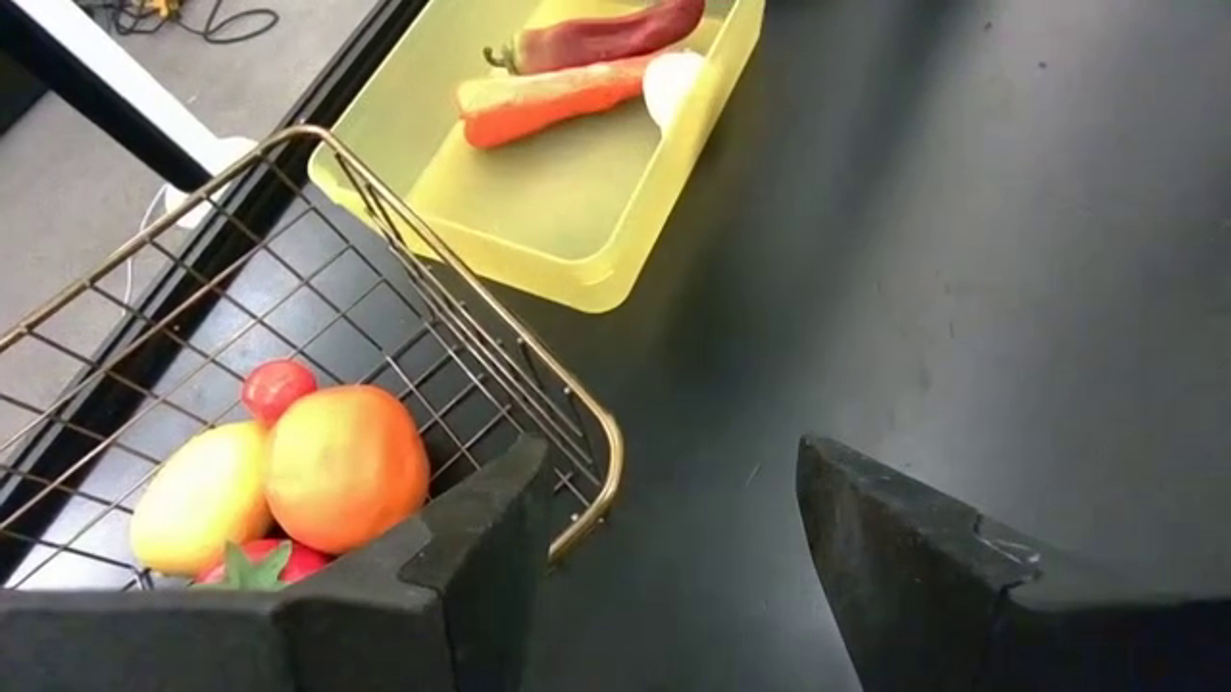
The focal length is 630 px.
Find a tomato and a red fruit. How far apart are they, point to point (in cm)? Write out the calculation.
Tomato: at (279, 381), depth ≈ 30.1 cm
Red fruit: at (251, 569), depth ≈ 25.2 cm
Offset in the image plane ≈ 7.6 cm
Depth offset = 30.1 − 25.2 = 4.9 cm
Distance = √(offset in the image plane² + depth offset²) = √(7.6² + 4.9²) = 9.0 cm
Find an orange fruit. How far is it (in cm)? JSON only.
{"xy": [349, 471], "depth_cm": 26.2}
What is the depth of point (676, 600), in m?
0.278
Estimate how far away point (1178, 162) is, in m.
0.322
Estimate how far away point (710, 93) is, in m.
0.349
